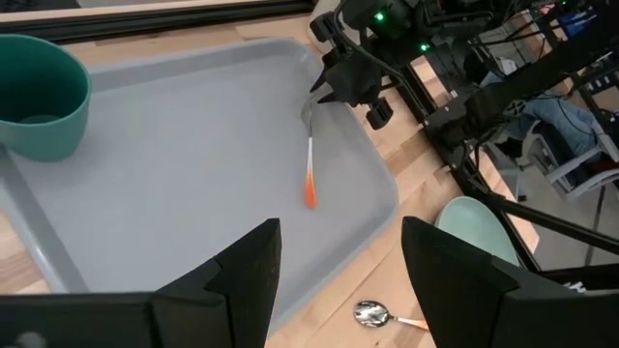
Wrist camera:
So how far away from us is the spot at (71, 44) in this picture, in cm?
35.8 cm
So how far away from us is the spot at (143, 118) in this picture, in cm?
37.4 cm
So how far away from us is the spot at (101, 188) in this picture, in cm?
32.7 cm
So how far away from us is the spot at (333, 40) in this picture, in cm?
42.5 cm
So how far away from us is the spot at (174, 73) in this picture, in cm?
41.3 cm
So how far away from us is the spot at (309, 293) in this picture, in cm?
38.9 cm
